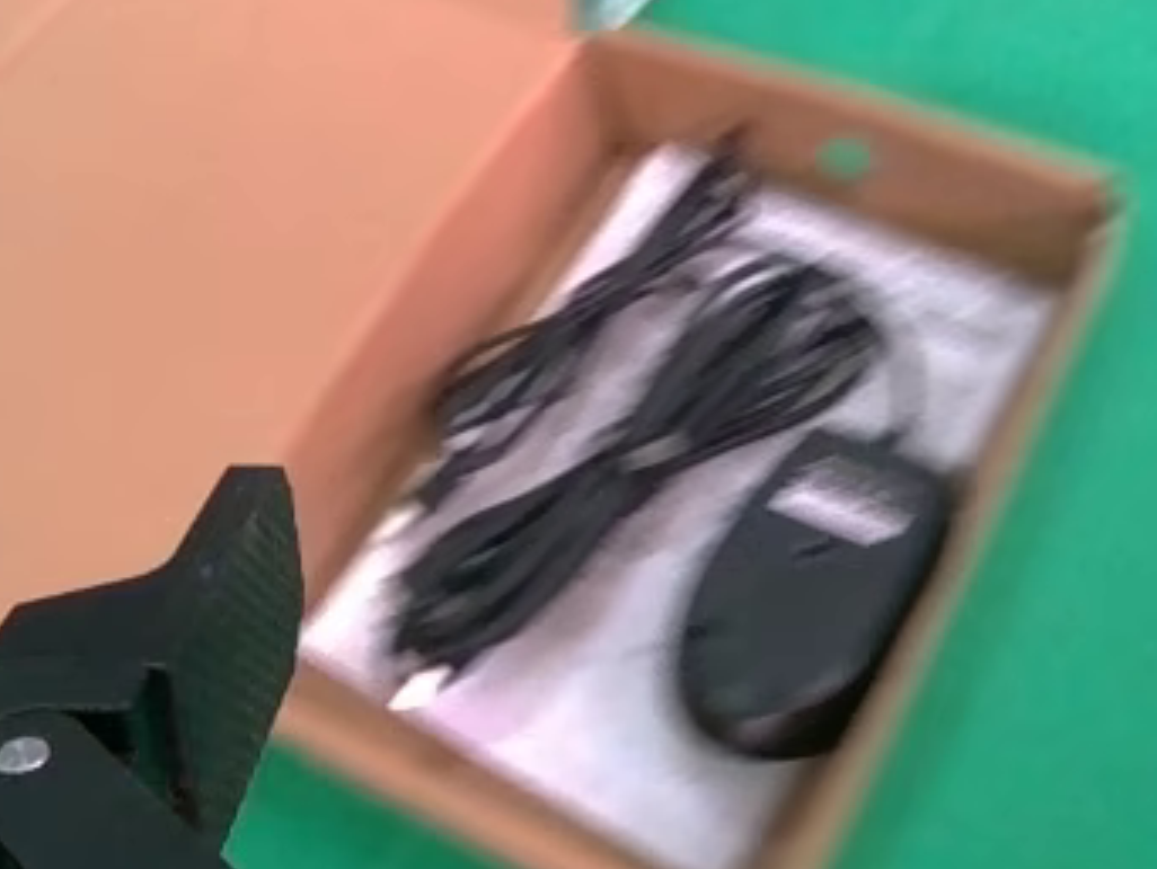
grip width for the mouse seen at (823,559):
0.053 m
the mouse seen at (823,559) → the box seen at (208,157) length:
0.241 m
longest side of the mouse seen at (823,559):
0.095 m
